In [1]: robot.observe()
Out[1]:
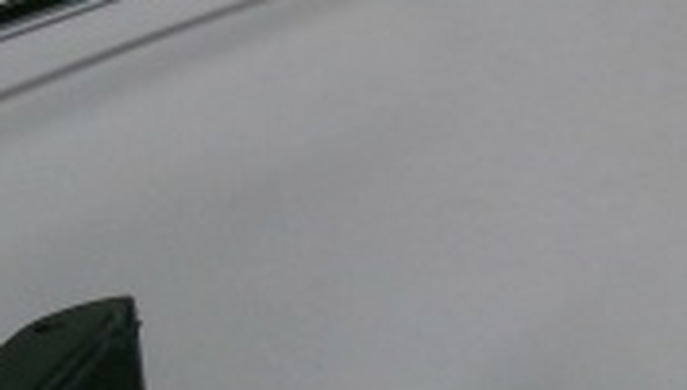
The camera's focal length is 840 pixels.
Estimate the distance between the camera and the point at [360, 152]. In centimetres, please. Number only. 19.6
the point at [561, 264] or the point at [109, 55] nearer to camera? point at [561, 264]
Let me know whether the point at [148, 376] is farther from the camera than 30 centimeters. No
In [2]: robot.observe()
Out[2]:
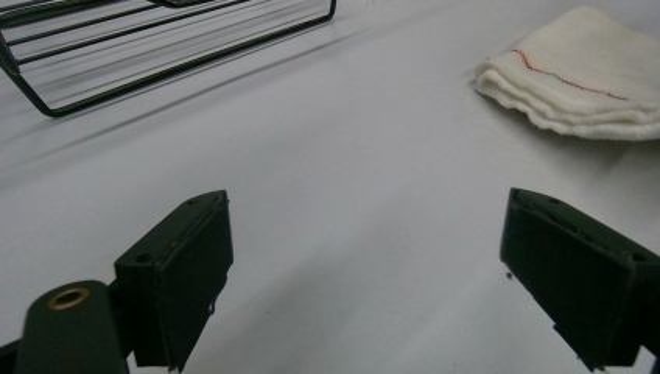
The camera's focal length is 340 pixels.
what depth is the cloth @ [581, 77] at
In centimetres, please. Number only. 21.4
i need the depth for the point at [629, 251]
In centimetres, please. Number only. 6.4
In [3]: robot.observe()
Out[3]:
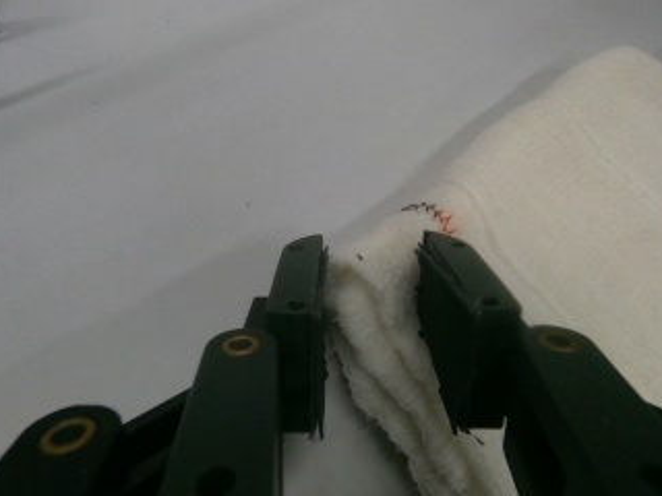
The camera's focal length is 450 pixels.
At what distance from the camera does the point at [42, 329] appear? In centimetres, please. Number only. 9.9
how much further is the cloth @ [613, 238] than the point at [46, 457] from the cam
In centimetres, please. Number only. 7.2
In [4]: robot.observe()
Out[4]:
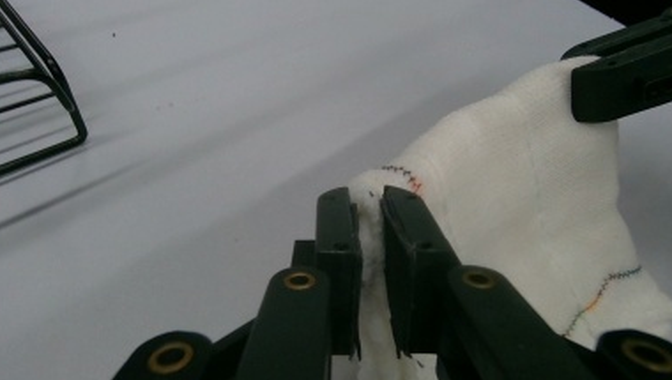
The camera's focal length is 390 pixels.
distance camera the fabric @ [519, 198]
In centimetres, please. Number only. 14.3
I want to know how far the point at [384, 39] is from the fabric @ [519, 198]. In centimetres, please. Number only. 19.1
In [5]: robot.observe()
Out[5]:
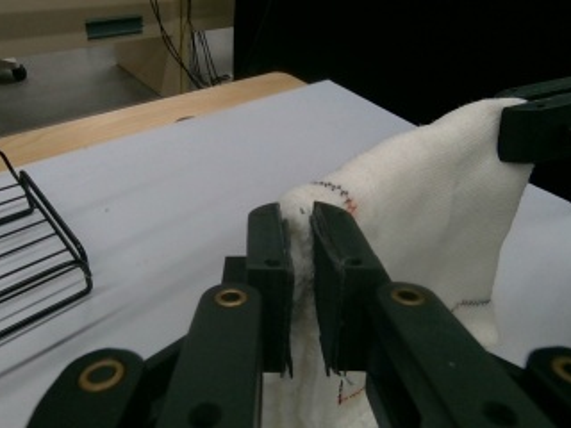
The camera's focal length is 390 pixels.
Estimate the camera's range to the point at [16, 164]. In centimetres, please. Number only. 38.6
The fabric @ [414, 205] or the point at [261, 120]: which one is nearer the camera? fabric @ [414, 205]
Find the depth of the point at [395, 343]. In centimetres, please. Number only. 6.2
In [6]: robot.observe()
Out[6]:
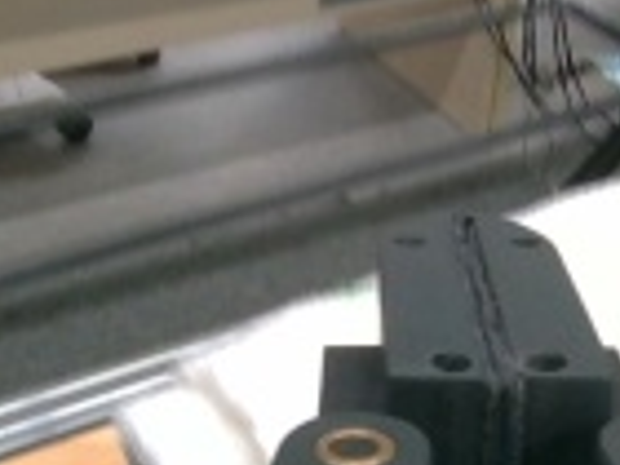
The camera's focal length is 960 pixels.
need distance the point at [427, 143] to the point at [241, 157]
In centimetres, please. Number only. 36.2
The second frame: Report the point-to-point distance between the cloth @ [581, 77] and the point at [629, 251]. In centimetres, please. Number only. 20.0
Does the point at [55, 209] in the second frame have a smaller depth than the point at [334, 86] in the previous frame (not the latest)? Yes
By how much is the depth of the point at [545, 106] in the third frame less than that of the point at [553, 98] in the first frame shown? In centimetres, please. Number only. 7.7
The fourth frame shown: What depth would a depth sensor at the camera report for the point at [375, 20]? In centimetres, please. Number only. 30.4
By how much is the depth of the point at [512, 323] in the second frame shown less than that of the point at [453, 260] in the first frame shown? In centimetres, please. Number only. 4.0
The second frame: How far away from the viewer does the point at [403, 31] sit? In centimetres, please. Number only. 25.9
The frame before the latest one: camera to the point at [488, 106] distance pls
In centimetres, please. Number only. 16.1
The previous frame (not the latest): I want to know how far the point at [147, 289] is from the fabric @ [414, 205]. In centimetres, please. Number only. 21.3
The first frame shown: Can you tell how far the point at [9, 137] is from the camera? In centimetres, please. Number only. 19.5
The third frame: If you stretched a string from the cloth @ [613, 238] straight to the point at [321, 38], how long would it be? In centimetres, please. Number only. 11.0
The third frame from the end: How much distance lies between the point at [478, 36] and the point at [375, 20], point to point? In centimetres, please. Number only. 8.8
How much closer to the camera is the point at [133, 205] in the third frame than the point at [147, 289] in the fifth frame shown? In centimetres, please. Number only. 16.6
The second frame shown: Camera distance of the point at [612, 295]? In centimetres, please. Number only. 6.4
